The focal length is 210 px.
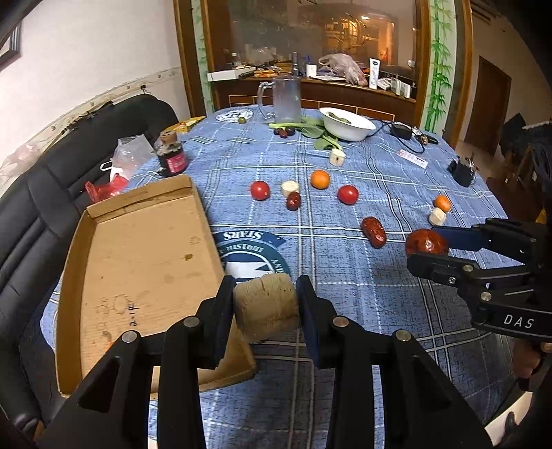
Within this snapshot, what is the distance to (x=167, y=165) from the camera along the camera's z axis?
1.252 feet

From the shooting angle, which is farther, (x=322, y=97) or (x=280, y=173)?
(x=322, y=97)

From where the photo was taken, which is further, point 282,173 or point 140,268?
point 282,173

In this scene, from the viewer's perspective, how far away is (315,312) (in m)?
0.09

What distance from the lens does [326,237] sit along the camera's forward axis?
26.6cm

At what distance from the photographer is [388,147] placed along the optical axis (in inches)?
18.16

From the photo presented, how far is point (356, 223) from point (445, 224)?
17.6cm

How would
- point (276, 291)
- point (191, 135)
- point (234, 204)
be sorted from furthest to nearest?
1. point (191, 135)
2. point (234, 204)
3. point (276, 291)

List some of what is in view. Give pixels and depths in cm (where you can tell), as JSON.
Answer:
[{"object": "black sofa", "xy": [68, 193]}, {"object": "small orange", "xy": [442, 203], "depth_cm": 27.8}, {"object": "small date", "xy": [294, 201], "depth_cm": 29.7}, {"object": "pale banana chunk", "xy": [265, 305], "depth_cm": 9.3}, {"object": "blue checked tablecloth", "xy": [345, 276], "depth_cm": 22.4}, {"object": "glass mug", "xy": [286, 98]}]

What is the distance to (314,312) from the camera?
0.280ft

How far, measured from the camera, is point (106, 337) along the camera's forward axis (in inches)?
6.21

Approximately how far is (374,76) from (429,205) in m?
0.85

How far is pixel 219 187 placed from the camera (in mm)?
357

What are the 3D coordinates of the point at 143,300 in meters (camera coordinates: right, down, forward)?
(-0.136, 0.082, 0.197)

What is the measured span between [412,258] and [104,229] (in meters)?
0.40

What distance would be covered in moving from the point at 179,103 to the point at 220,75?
1.959 ft

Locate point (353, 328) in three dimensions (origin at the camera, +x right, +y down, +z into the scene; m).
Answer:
(0.034, 0.040, 0.071)

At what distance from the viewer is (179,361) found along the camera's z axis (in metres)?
0.06
